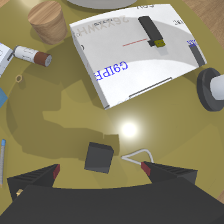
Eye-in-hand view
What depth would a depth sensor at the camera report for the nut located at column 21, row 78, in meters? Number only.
0.175

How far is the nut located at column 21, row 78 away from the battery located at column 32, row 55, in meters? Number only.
0.043

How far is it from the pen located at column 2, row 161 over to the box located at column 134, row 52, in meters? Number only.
0.271

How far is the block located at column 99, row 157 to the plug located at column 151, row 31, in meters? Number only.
0.179

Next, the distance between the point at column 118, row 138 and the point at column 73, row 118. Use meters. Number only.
0.074

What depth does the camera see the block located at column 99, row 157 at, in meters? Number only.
0.164

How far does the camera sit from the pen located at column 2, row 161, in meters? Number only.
0.164

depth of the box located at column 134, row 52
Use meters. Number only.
0.151

